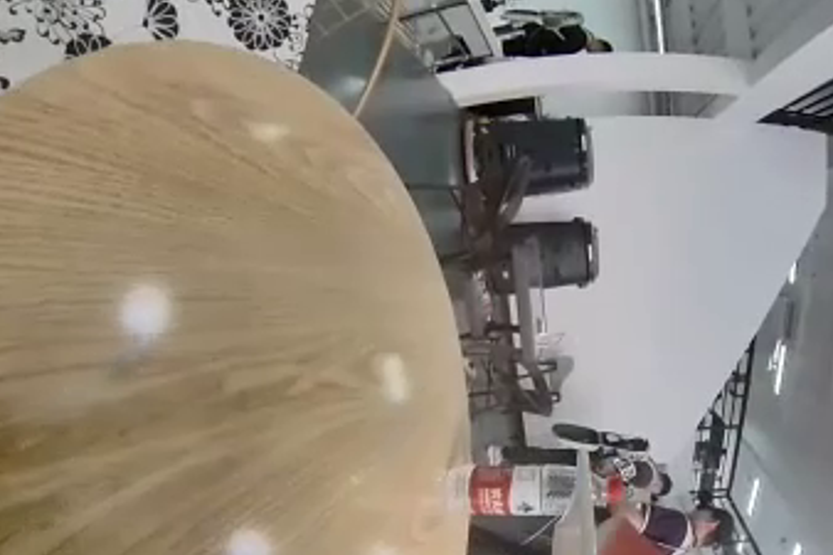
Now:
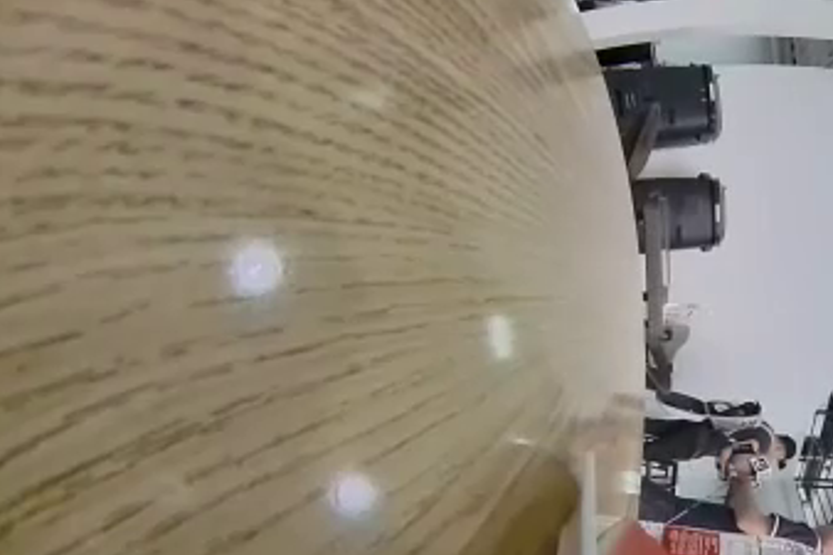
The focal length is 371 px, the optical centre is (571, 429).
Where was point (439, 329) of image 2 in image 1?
[282, 294]
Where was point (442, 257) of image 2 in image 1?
[284, 273]
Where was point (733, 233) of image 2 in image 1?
[605, 271]
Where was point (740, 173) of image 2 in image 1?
[615, 217]
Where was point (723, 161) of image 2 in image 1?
[596, 205]
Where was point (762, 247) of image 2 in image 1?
[634, 284]
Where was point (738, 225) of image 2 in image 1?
[611, 264]
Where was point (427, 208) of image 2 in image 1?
[280, 259]
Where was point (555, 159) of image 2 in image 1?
[343, 233]
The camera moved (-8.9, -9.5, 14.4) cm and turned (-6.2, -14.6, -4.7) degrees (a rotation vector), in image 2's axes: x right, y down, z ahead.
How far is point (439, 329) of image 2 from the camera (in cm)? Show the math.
Same point in image 1: (282, 294)
Lens distortion: too large to triangulate
Depth by eye ~ 6.3 cm
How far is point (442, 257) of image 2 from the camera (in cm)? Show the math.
Same point in image 1: (284, 273)
Lens distortion: too large to triangulate
Depth by eye ~ 6.2 cm
